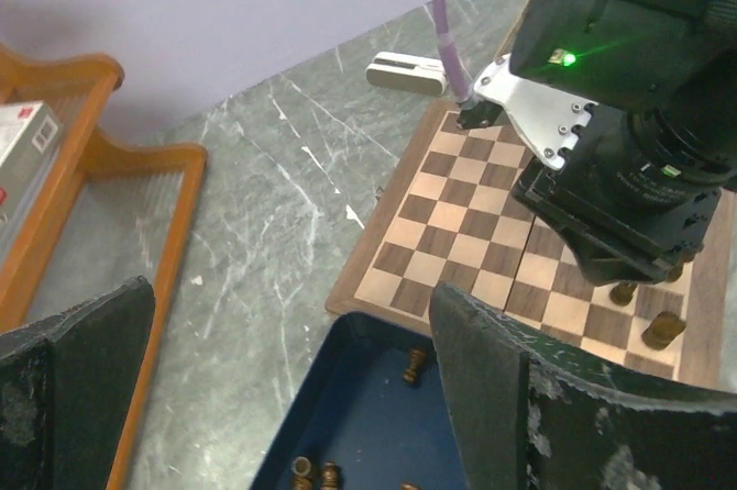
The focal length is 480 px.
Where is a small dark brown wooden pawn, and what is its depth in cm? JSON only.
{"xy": [418, 357], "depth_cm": 39.0}
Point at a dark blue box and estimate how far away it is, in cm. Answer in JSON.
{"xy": [366, 423], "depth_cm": 38.3}
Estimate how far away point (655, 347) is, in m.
0.34
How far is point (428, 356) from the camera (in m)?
0.39
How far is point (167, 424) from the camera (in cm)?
42.2
